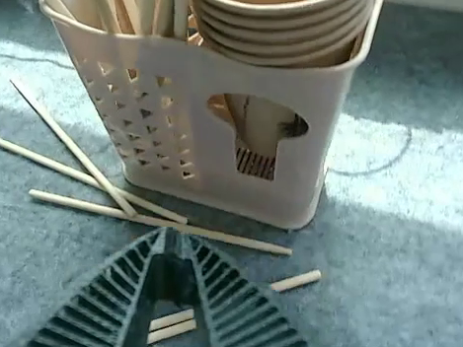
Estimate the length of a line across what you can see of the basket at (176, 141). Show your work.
Physical size ~ 13.6 cm
Opposite edges: (50, 18), (342, 103)
Size in the image = sqrt((342 - 50)**2 + (103 - 18)**2) = 304 px
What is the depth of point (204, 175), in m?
0.283
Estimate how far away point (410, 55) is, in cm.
38.4
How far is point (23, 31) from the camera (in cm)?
43.8
